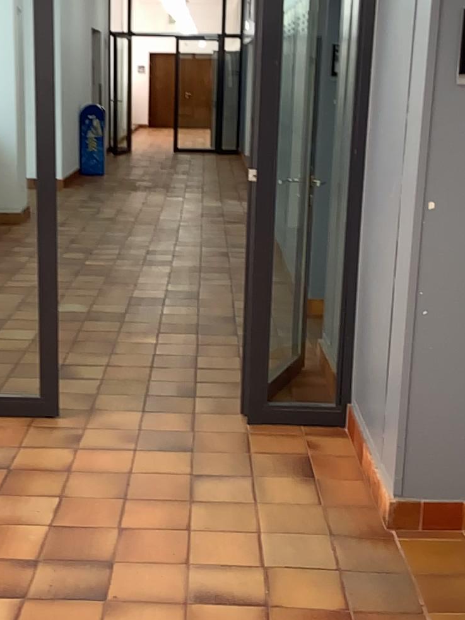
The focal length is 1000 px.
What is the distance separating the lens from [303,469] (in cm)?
416

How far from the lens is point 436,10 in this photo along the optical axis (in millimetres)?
3418

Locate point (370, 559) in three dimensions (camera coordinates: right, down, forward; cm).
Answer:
(46, 83, 341)

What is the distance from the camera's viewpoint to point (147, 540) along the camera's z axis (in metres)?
3.48

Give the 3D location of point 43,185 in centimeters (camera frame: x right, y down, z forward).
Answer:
(-81, -54, 429)

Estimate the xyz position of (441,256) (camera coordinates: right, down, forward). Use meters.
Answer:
(0.72, -0.18, 3.50)

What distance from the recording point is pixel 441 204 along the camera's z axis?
3485 mm

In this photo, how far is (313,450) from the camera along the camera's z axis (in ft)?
14.3

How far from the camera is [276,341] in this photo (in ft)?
16.0

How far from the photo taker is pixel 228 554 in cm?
340

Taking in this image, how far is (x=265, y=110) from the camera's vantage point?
177 inches

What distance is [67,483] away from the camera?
392cm
